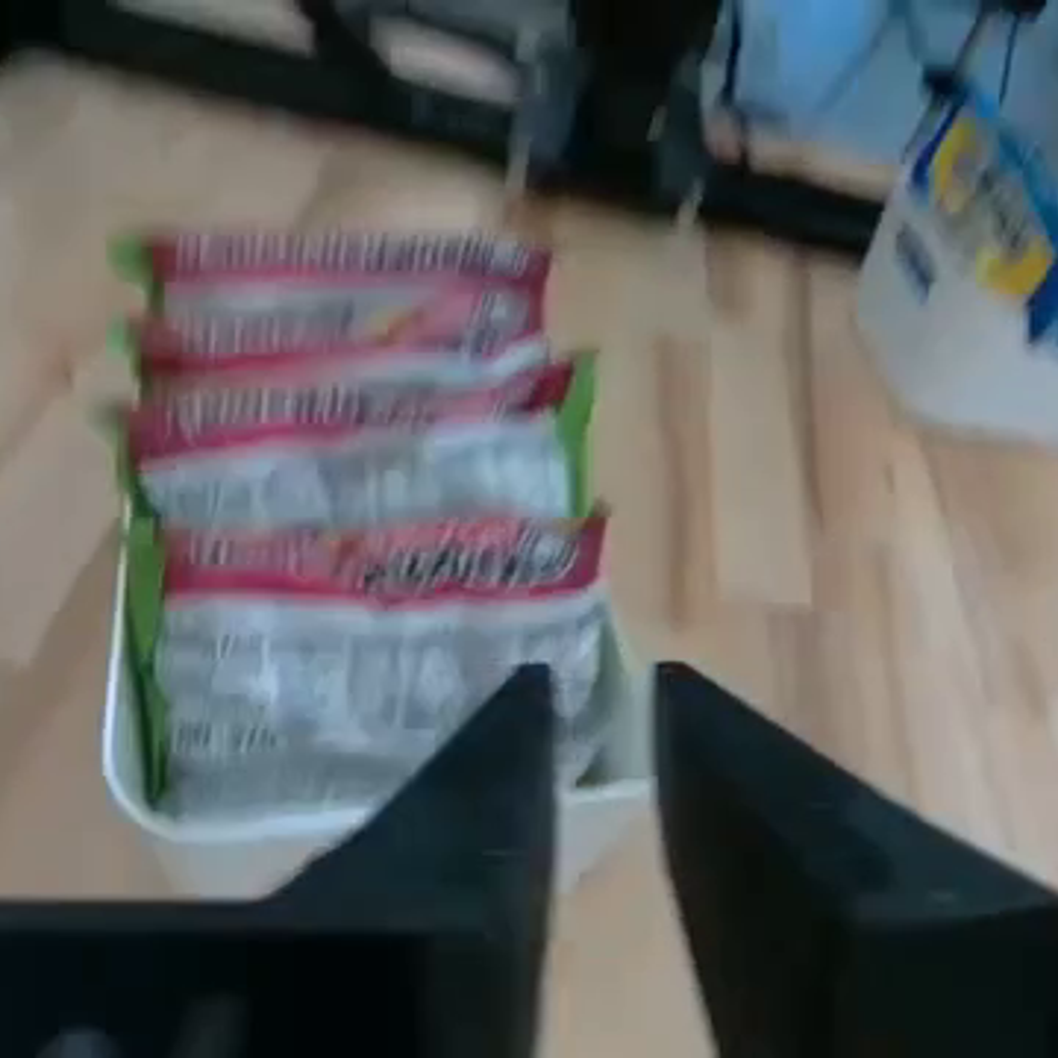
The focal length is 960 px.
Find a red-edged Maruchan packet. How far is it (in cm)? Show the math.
Position in the image: (362, 304)
Edge pixels: (151, 305), (542, 305)
Apparent size = 542 − 151 = 391 px
Real size ≈ 11.9 cm
Depth = focal length × real size ÷ apparent size = 960 × 11.9 ÷ 391 = 29.2 cm
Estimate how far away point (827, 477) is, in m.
0.452
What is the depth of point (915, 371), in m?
0.498
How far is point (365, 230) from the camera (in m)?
0.512
